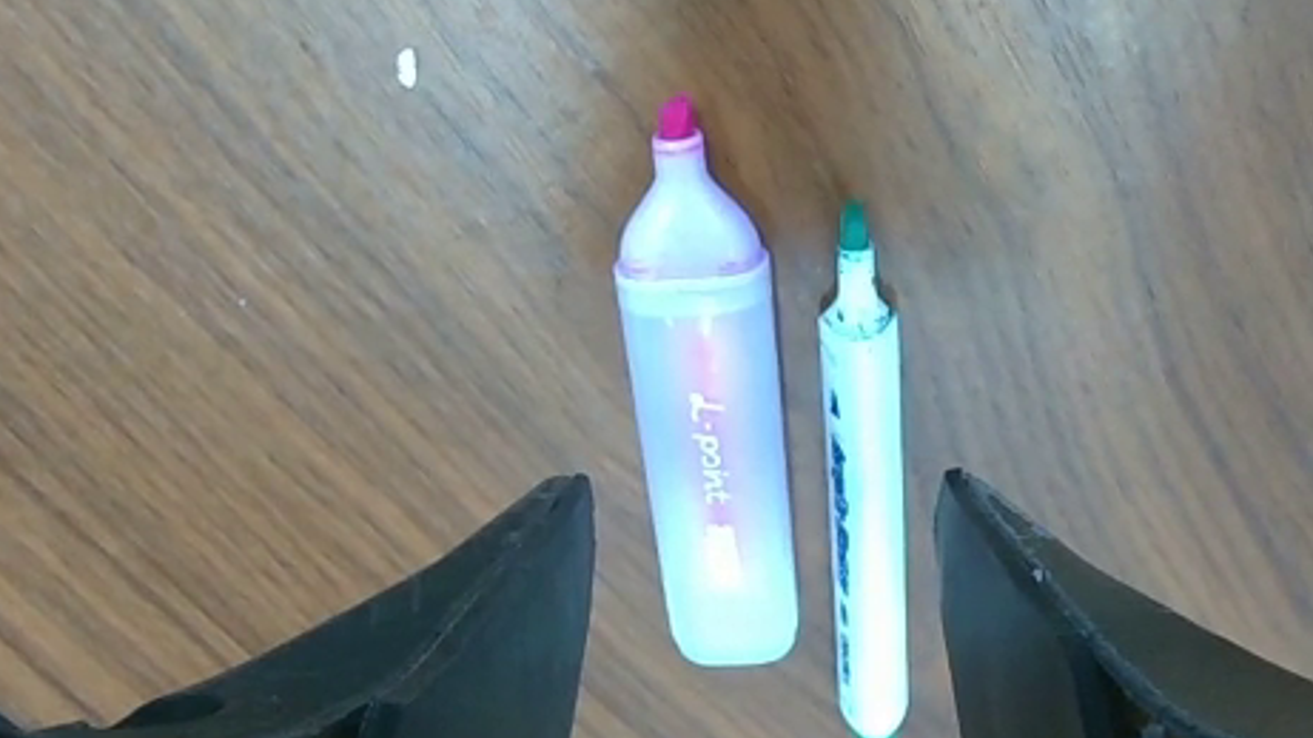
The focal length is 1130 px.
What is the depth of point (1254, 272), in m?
0.179
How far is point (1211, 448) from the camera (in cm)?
19.5
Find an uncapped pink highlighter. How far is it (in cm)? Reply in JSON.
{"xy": [704, 428], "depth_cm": 17.9}
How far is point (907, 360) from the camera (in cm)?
18.8
